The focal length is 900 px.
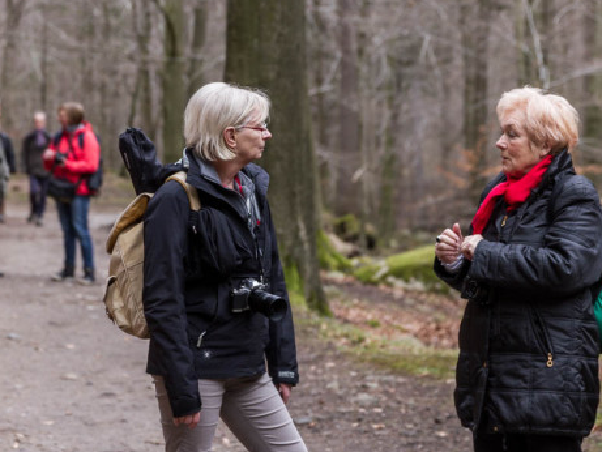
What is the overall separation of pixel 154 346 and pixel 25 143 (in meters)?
16.3

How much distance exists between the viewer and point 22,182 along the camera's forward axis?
33.1 m

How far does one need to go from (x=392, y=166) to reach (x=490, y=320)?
2728 cm

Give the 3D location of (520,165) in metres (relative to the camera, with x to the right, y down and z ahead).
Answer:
(0.86, -0.24, 3.53)

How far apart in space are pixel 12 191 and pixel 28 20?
7321 mm

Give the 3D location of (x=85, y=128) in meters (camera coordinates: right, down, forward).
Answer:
(-2.63, -1.19, 10.98)

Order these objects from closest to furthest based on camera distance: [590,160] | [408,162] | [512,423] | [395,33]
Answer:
[512,423] → [590,160] → [395,33] → [408,162]

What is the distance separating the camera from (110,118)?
4048 centimetres

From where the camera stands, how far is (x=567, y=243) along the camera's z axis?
10.8 feet

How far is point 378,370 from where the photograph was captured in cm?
837

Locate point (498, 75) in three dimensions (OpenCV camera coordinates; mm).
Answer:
(6763, -5173, 30902)

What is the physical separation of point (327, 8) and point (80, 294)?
37.6 ft

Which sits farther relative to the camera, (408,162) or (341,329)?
(408,162)

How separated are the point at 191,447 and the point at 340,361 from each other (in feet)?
17.3

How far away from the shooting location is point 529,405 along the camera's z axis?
10.8 feet

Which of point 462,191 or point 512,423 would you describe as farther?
point 462,191

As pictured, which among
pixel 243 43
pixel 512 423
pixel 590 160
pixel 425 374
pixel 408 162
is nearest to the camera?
pixel 512 423

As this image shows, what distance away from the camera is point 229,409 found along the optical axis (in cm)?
360

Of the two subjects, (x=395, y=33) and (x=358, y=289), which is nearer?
(x=358, y=289)

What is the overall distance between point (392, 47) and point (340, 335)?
766 inches

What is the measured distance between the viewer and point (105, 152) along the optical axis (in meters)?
42.3

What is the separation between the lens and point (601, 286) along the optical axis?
3.47 m

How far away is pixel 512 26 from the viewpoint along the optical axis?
2268 centimetres
